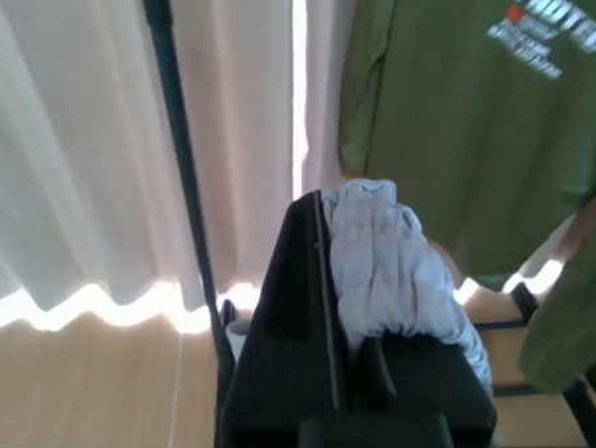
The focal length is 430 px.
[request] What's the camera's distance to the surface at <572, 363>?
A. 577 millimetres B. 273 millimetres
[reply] A
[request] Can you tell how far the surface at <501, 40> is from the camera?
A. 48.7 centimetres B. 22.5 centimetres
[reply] A
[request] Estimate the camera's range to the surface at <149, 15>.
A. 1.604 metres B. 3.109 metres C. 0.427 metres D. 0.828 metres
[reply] C
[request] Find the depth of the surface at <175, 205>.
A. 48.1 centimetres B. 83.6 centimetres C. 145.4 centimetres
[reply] B
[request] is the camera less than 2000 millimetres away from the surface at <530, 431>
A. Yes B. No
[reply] A
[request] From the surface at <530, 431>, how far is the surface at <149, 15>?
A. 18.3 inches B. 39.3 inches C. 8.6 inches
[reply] B
